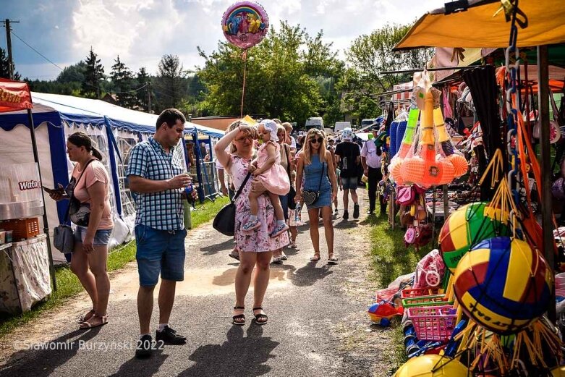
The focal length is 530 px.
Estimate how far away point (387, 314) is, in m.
5.105
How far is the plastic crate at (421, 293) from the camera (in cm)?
458.6
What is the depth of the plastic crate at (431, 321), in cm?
370.1
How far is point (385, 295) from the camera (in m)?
5.543
